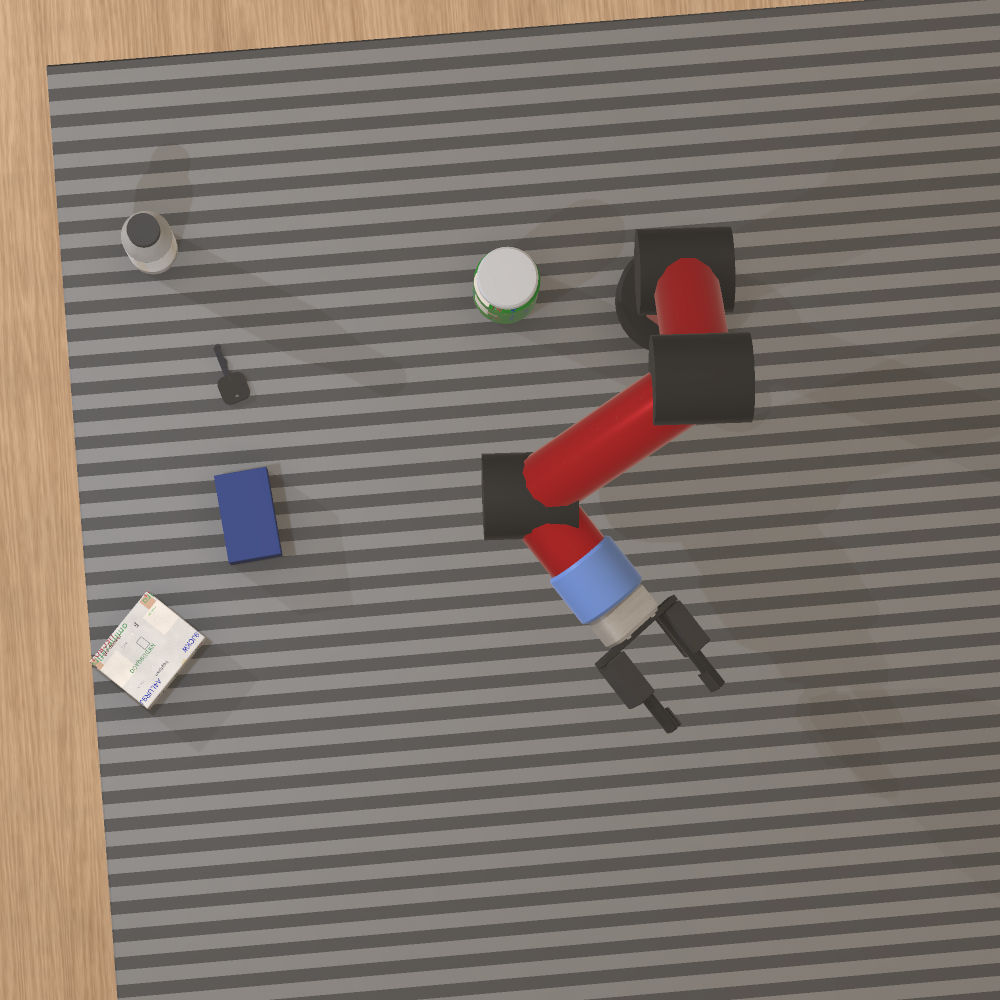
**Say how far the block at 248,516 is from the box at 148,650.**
0.5 ft

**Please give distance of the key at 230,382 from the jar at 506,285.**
0.9 ft

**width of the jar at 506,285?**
0.2 ft

